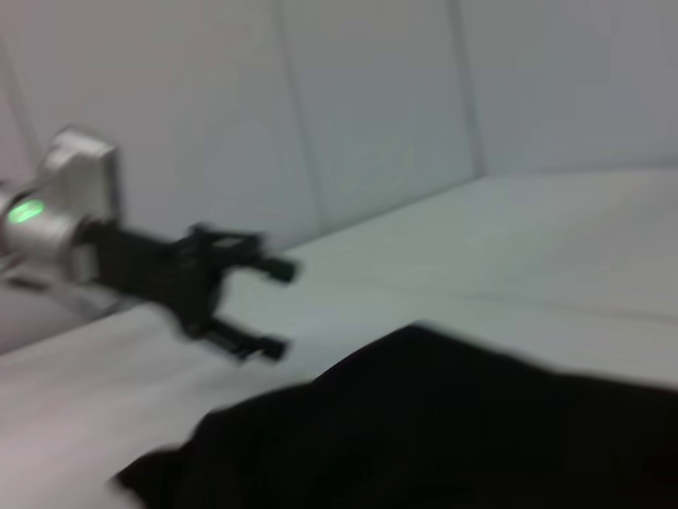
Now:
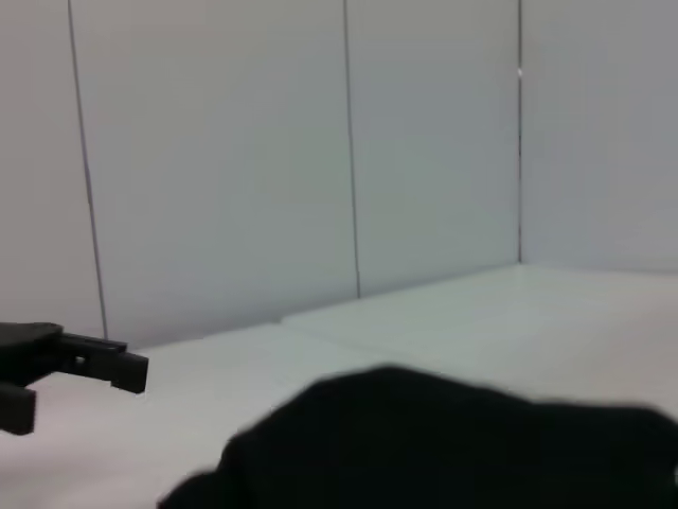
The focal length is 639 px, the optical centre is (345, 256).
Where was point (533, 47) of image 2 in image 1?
out of view
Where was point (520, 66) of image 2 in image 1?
out of view
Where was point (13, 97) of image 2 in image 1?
out of view
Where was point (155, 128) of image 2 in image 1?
[77, 107]
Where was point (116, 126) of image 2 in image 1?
[37, 111]
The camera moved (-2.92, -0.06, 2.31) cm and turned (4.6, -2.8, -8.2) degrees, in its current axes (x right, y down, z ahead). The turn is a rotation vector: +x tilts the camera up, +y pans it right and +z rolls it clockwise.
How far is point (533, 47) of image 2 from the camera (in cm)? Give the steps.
Same point in image 1: out of view, so can't triangulate
Depth by eye: about 117.8 cm
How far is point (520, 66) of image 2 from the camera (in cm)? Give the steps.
Same point in image 1: out of view, so can't triangulate
Depth by eye: about 120.2 cm
